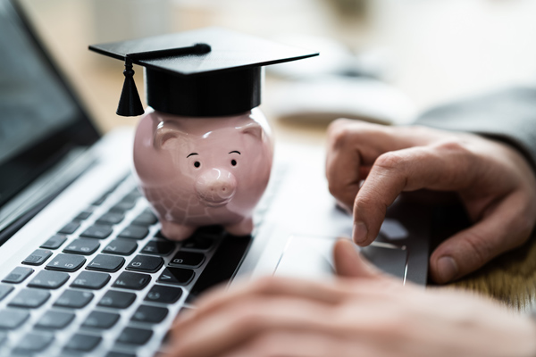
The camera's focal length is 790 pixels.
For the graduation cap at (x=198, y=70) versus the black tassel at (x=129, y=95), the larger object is the graduation cap.
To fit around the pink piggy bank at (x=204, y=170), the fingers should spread 0.066 m.
